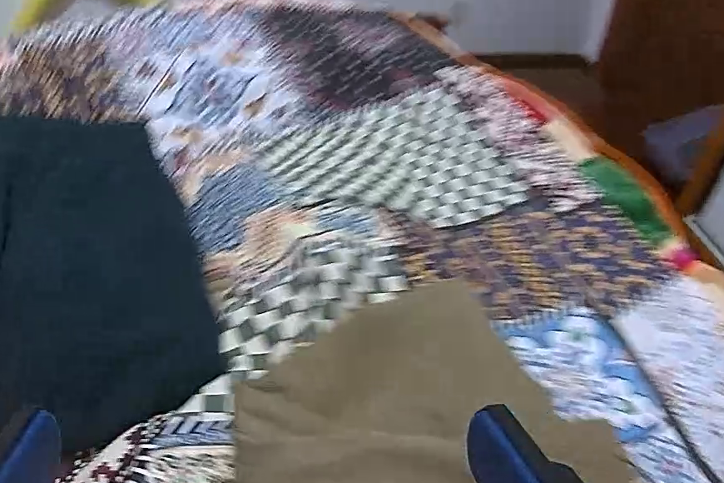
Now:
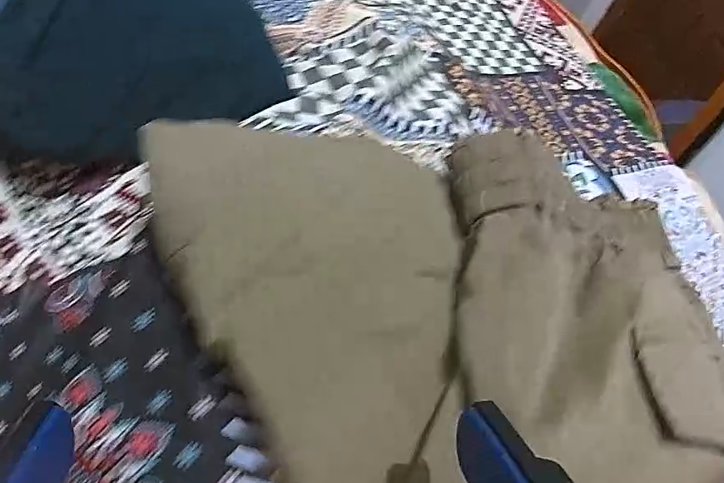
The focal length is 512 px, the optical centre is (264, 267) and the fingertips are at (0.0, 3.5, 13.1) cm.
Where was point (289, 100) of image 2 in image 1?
[219, 377]
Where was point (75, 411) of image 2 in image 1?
out of view
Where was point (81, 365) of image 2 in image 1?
out of view
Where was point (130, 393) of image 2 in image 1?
out of view
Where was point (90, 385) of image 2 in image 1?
out of view
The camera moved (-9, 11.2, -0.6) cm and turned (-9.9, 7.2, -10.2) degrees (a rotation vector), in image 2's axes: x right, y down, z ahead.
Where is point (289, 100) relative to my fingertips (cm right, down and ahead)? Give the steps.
Same point in image 1: (219, 377)
Lens distortion: small
With the camera's turn undone = (219, 377) rotated by (9.9, -7.2, 10.2) degrees = (144, 273)
Shift in y = 273 - 100 = 173 px
Pixels from centre = 273 - 267 = 6 px
Depth = (focal length × move down - pixels from centre × move ahead) / shift = (512 × 11.2 - 6 × (-0.6)) / 173 = (5734.4 - (-3.6)) / 173 = 5738 / 173 = 33.2 cm
Right of the camera ≈ 1.7 cm
Down from the camera ≈ -11.2 cm
From the fingertips = (right, down, depth) - fingertips = (1.7, -11.2, 33.2) - (0.0, 3.5, 13.1) = (1.7, -14.7, 20.1) cm
Between the fingers? no
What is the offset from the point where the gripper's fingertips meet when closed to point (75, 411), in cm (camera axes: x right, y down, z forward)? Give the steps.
Same point in image 1: out of view, so can't triangulate
Depth by eye ≈ 17.2 cm
Right of the camera ≈ -6.9 cm
Down from the camera ≈ 5.2 cm
From the fingertips = (right, down, depth) - fingertips = (-6.9, 5.2, 17.2) - (0.0, 3.5, 13.1) = (-6.9, 1.7, 4.1) cm
Between the fingers? no
